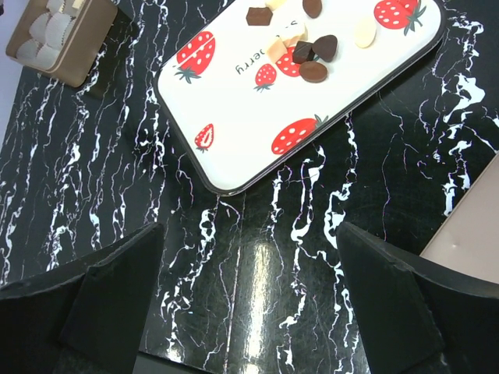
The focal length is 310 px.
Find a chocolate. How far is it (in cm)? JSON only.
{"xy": [259, 15], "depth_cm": 44.3}
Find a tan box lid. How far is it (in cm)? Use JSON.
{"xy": [465, 245], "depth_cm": 29.9}
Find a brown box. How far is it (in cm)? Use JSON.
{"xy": [72, 66], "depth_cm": 55.8}
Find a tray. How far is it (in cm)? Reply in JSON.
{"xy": [236, 128], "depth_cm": 42.8}
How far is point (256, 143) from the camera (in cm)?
41.1
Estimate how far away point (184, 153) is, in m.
0.459
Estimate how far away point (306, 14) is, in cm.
42.2
